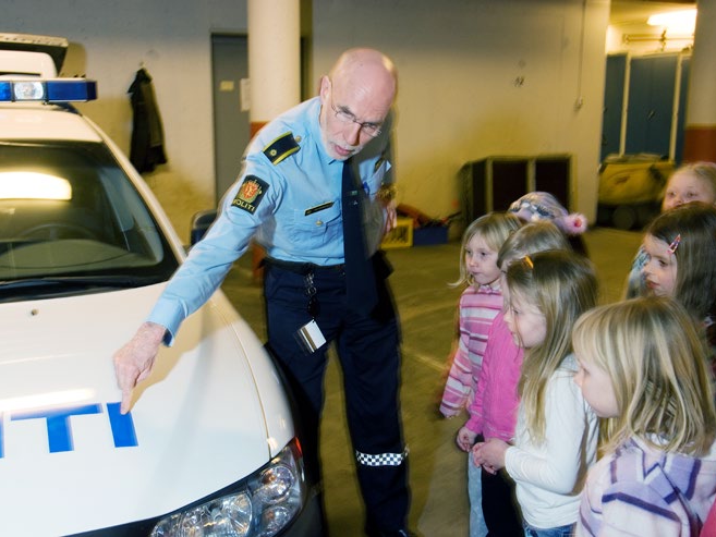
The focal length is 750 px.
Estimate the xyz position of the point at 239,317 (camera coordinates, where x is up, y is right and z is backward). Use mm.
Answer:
(-155, -376, -2373)

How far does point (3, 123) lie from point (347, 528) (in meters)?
1.98

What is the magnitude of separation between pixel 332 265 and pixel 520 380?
2.76ft

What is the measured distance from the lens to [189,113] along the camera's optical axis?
24.6 feet

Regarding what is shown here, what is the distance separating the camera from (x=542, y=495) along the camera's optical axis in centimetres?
188

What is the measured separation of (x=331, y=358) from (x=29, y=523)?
3.32 m

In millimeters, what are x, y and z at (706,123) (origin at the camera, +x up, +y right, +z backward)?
(1680, 4042, -8631)

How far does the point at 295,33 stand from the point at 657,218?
4488 mm

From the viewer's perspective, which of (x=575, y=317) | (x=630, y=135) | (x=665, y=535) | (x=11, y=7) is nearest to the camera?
(x=665, y=535)

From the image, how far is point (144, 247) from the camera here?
2511 millimetres

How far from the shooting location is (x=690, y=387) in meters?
1.48

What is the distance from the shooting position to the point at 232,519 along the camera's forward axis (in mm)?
1691

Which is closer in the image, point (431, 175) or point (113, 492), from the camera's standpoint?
point (113, 492)

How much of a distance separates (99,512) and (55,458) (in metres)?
0.17

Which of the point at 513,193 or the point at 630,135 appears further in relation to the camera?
the point at 630,135

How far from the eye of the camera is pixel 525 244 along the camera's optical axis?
7.29 feet

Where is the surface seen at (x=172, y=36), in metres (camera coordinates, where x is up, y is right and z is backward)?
(2.25, -1.80, -7.28)

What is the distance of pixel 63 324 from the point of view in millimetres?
2091

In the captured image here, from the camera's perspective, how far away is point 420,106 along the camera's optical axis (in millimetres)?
8696

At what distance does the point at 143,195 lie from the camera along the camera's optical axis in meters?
2.64

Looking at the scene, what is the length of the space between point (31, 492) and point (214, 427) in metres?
0.42

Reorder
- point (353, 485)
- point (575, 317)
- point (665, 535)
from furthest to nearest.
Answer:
point (353, 485), point (575, 317), point (665, 535)
